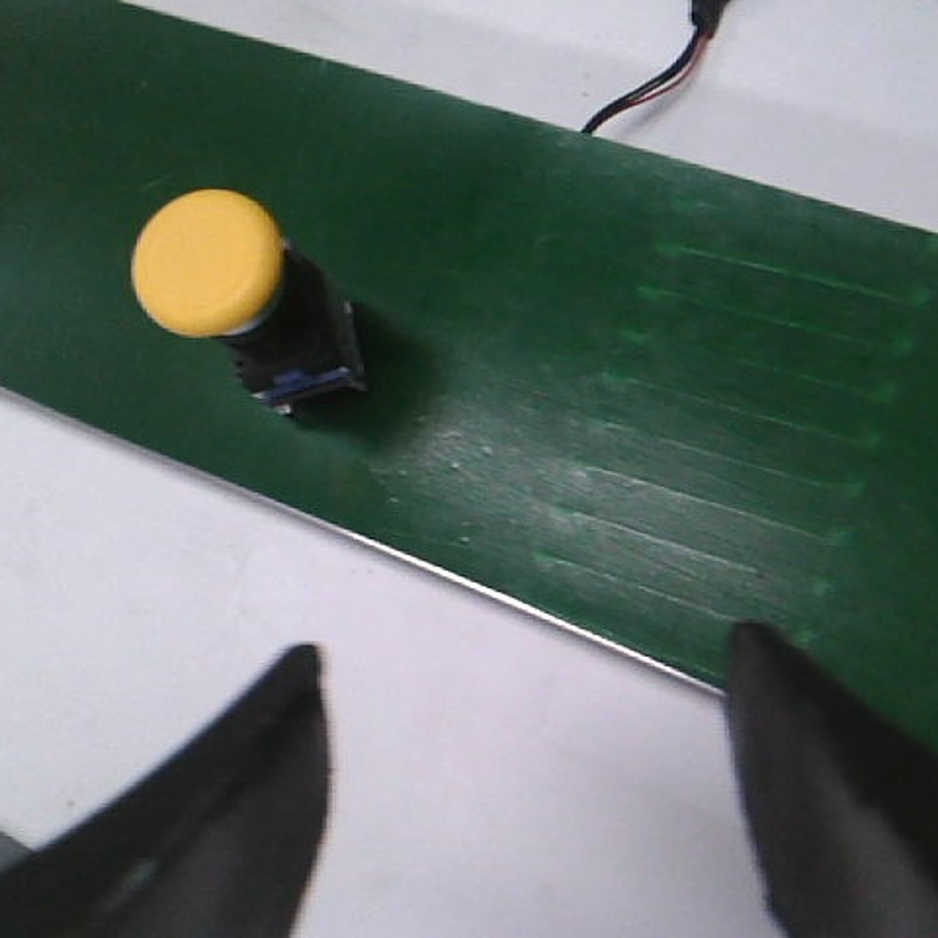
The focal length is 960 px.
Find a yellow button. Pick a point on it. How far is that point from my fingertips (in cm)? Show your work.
Where the fingertips would meet: pixel (542, 710), depth ≈ 11.7 cm
Yellow button: pixel (208, 253), depth ≈ 23.4 cm
Ahead = object depth - fingertip depth = 23.4 - 11.7 = 11.7 cm
Right of the fingertips ≈ -7.8 cm
Down from the fingertips ≈ -7.9 cm
Total distance = √(ahead² + right² + down²) = √(11.7² + (-7.8)² + (-7.9)²) = 16.1 cm
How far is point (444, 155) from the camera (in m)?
0.32
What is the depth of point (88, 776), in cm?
35.9
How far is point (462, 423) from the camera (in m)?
0.29
